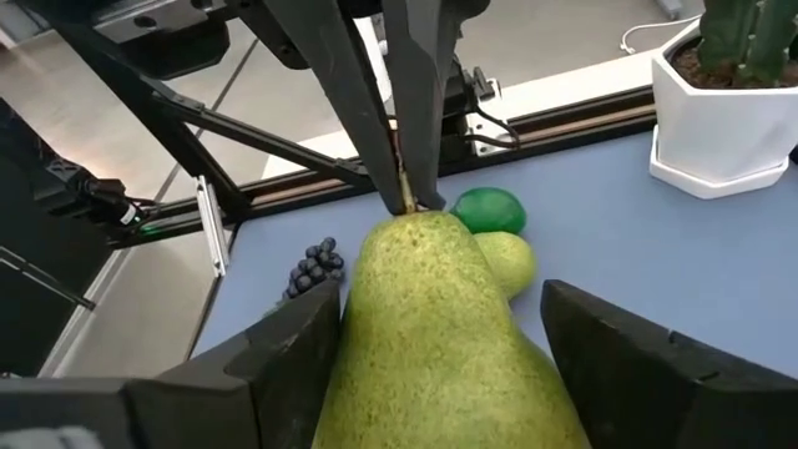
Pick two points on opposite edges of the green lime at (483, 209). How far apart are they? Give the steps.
Actual size: about 8.1 cm
Edge pixels: (452, 209), (524, 211)
Size in the image = sqrt((524 - 452)^2 + (211 - 209)^2) = 72 px
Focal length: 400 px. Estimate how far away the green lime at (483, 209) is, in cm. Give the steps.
Distance from the camera = focal length * actual size / size in the image = 400 * 8.1 / 72 = 45.0 cm
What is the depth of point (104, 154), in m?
2.999
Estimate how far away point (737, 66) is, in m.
0.351
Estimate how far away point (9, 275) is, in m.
1.734
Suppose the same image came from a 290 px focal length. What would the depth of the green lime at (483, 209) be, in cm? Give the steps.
Distance from the camera = focal length * actual size / size in the image = 290 * 8.1 / 72 = 32.6 cm
